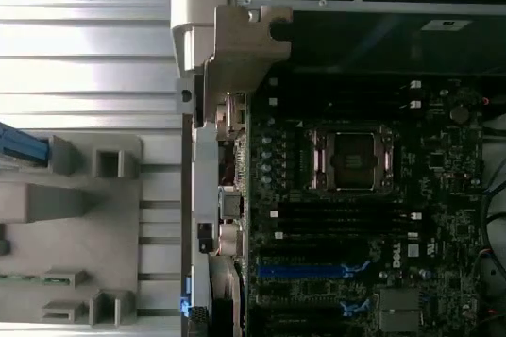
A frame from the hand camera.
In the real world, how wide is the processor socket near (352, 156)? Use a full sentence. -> The processor socket near (352, 156) has a width of 85 mm.
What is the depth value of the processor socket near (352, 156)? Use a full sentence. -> Along the camera's viewing axis, the processor socket near (352, 156) is 391 mm out.
